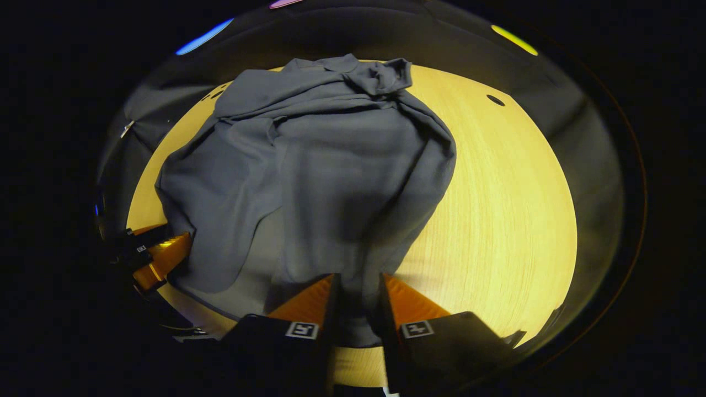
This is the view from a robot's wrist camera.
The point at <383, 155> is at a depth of 18 cm.
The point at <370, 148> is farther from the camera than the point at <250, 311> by 7 cm.
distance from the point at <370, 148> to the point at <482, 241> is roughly 16 cm
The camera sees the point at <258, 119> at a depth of 18 cm.
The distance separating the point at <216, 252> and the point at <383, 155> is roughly 21 cm.
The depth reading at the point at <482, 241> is 14 cm.
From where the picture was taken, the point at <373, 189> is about 16 cm away.
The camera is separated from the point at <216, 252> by 14 cm.
